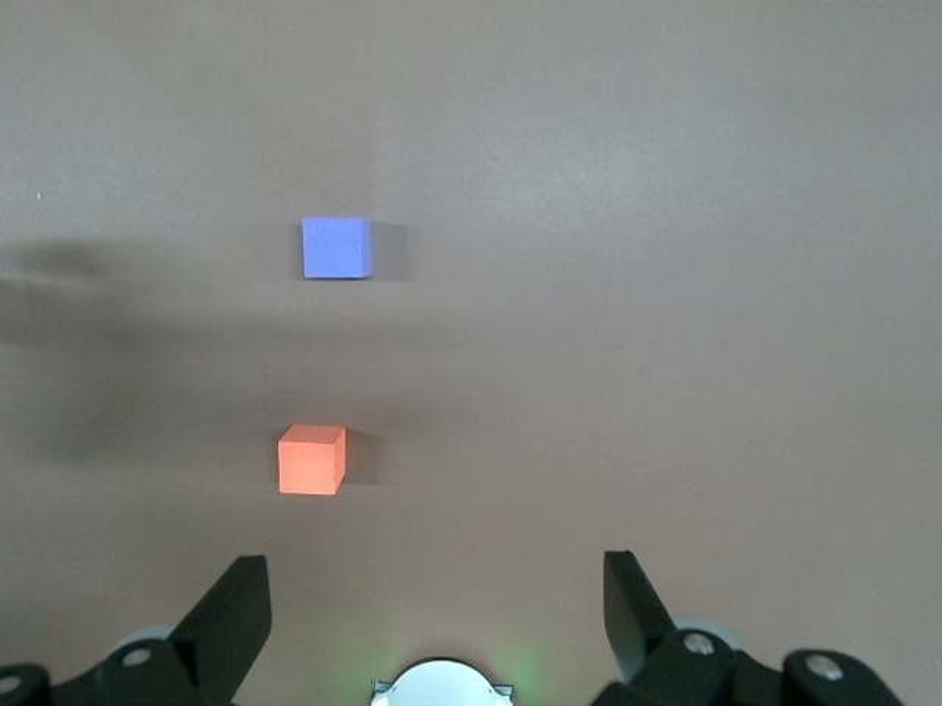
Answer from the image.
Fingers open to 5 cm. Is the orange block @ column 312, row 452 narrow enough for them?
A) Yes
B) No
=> B
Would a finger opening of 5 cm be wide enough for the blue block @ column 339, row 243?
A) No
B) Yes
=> A
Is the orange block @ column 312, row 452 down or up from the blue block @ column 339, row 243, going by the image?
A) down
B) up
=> A
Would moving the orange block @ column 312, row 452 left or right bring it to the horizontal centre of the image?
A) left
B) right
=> B
